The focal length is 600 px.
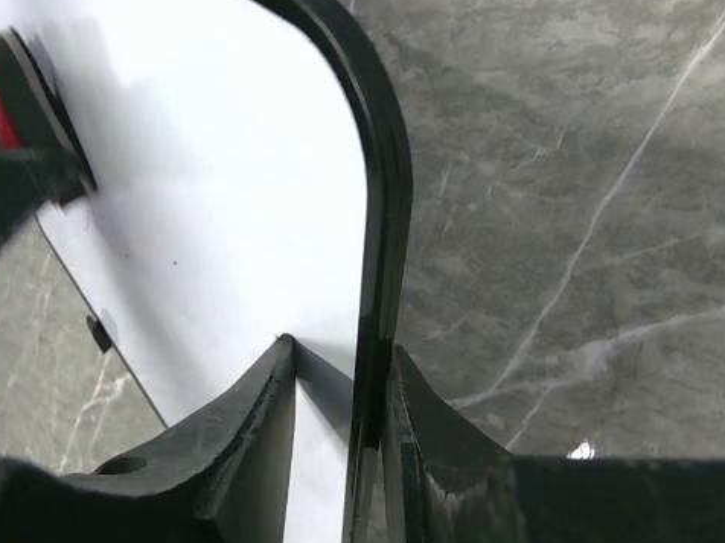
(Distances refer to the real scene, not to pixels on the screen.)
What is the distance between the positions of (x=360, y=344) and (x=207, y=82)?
0.07 meters

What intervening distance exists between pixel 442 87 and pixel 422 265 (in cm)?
8.8

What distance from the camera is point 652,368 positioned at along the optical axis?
0.766 feet

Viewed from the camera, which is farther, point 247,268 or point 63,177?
point 63,177

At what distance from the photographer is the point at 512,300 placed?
0.889 feet

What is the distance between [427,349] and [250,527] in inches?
8.57

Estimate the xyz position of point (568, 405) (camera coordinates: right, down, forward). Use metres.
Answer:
(0.088, 0.057, 0.254)

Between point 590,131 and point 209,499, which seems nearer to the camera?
point 209,499

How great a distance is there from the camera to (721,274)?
0.22 meters

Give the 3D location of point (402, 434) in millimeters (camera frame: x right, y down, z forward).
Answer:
(6, 25, 91)

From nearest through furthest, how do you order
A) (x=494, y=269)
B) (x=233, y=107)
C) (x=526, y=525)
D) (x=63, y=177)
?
(x=526, y=525)
(x=233, y=107)
(x=63, y=177)
(x=494, y=269)

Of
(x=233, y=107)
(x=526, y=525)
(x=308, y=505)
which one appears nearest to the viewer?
(x=526, y=525)

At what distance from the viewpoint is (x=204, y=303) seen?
0.20 meters

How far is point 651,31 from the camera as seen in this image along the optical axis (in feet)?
0.77

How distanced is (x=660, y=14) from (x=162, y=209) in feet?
0.66

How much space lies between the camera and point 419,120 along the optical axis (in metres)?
0.30

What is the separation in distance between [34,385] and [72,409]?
8.2 cm

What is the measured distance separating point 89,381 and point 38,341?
107mm

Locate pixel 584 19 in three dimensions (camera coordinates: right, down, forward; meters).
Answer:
(0.093, -0.106, 0.251)

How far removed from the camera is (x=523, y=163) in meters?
0.27

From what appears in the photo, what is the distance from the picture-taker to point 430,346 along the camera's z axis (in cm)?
29.8

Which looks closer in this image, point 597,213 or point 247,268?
point 247,268

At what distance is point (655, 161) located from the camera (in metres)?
0.23
